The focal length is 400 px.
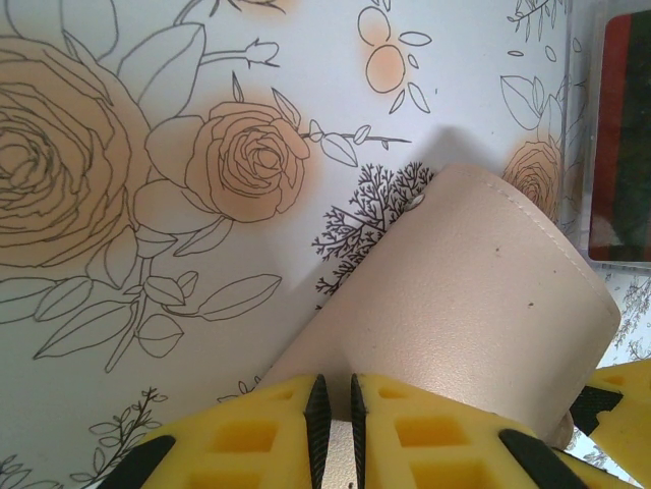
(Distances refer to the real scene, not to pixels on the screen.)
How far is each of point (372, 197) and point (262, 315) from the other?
42mm

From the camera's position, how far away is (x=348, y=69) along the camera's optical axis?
0.310ft

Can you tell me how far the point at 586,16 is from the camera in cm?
13.8

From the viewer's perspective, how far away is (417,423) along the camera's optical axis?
2.70 inches

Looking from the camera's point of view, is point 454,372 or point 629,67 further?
point 629,67

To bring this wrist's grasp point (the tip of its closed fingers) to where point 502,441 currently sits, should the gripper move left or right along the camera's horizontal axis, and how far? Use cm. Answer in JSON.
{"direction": "right", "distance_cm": 2.5}

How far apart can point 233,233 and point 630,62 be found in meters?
0.140

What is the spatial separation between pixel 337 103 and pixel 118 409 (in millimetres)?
84

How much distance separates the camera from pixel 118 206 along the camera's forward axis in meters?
0.075

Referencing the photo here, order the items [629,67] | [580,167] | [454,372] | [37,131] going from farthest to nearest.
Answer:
[580,167]
[629,67]
[454,372]
[37,131]

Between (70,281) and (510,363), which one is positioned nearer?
(70,281)

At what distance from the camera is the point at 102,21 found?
68mm

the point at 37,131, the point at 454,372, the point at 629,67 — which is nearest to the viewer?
the point at 37,131

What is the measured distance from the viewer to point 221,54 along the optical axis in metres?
0.079

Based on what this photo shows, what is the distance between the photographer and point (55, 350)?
2.94 inches

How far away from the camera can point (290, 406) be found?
0.072 meters

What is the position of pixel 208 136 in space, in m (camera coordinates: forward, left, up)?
(0.081, 0.025, 0.022)

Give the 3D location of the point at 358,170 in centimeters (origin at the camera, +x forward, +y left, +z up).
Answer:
(10.2, -0.8, 1.9)

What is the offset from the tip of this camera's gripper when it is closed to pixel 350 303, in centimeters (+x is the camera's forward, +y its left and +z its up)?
(0.4, -0.3, 2.0)

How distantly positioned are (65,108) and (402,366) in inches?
3.40

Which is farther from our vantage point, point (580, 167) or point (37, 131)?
point (580, 167)

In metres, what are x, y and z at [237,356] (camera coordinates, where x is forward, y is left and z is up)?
(0.095, 0.022, -0.027)

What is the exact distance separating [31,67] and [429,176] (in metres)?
0.094

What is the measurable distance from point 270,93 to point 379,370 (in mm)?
68

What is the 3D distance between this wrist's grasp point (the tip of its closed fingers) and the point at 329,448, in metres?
0.014

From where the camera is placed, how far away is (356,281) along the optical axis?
0.101 meters

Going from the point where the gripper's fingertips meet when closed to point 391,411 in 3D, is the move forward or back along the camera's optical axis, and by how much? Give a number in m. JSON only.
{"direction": "back", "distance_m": 0.024}
